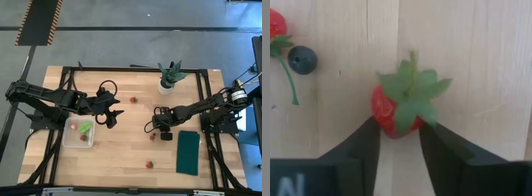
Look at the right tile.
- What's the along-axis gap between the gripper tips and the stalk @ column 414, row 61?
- 1.4 cm
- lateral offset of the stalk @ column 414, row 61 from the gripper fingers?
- 0.8 cm to the right
